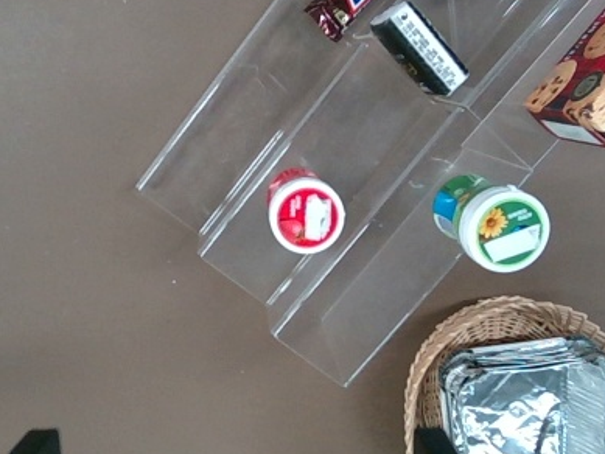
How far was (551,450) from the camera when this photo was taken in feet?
2.096

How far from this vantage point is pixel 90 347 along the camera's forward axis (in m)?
0.625

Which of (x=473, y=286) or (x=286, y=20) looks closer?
(x=286, y=20)

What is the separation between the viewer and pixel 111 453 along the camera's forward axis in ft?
2.143

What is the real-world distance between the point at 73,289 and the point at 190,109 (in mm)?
215

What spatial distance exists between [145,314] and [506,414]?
1.233 ft

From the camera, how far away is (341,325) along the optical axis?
0.595 m

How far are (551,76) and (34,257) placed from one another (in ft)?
1.583

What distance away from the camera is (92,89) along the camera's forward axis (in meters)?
0.564

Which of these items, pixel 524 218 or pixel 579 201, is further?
pixel 579 201

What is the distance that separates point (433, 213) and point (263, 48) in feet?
0.757

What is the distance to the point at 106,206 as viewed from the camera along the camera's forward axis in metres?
0.591

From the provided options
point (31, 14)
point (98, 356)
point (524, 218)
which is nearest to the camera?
point (524, 218)

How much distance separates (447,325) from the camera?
0.616 m

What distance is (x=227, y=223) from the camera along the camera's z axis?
1.938ft

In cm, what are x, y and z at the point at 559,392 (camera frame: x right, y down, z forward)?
(25.7, 16.6, 63.3)

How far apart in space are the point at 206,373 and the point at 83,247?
180 mm

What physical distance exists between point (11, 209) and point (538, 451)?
0.574 meters

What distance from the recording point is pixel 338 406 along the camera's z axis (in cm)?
66.4

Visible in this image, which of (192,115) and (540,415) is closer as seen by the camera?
(192,115)

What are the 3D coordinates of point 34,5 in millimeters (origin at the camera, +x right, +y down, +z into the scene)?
(-239, -198, 543)

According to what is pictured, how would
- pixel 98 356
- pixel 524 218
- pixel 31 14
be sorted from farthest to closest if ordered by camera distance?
pixel 98 356
pixel 31 14
pixel 524 218

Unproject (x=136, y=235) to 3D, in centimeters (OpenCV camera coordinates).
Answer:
(-16.3, 0.8, 60.1)
